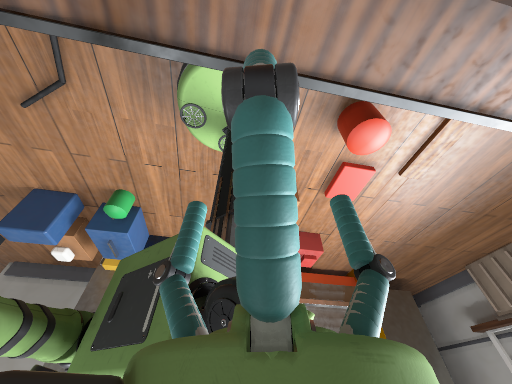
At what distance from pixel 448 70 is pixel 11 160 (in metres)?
2.55

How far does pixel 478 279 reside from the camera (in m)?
2.63

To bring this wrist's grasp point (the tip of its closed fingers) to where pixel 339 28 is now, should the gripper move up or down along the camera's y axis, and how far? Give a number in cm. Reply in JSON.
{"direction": "up", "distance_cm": 25.3}

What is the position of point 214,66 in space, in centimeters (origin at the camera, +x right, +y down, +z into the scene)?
(-7.3, -22.0, 37.7)

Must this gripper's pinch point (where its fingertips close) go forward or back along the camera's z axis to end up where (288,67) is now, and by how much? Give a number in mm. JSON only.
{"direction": "back", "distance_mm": 88}

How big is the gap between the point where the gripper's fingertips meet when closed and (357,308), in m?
0.08

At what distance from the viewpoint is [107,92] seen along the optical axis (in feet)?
4.18

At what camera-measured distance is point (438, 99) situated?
42.9cm

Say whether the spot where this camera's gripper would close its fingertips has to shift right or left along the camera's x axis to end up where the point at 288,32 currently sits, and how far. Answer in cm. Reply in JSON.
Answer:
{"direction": "right", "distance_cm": 4.7}

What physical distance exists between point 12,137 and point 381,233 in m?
3.26

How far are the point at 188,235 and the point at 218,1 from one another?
1.222 feet

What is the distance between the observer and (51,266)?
2.89 m

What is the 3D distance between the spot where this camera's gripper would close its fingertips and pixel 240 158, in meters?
0.09

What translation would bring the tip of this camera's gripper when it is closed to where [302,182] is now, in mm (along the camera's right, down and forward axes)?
(380, -66, 1652)

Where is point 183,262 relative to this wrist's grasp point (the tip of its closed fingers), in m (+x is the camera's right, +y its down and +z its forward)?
(-0.046, 0.052, -0.013)

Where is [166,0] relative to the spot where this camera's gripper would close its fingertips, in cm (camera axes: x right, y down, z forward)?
(-14.2, -27.8, 19.5)

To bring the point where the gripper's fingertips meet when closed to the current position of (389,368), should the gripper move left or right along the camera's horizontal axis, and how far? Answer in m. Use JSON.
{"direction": "right", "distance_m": 0.017}

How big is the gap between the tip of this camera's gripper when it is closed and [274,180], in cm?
9.2

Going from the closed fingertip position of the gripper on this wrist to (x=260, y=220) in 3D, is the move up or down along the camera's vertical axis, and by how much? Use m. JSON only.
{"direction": "down", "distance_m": 0.018}

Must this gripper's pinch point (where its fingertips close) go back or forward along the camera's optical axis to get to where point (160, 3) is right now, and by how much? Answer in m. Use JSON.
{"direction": "forward", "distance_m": 0.197}
